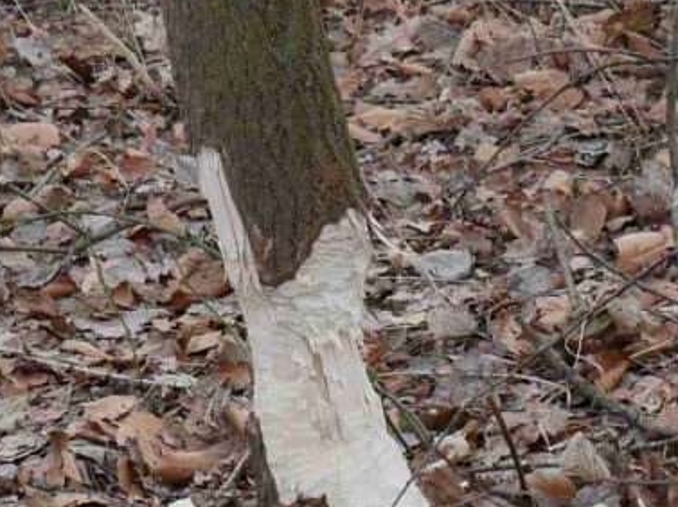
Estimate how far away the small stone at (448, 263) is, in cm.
453.5
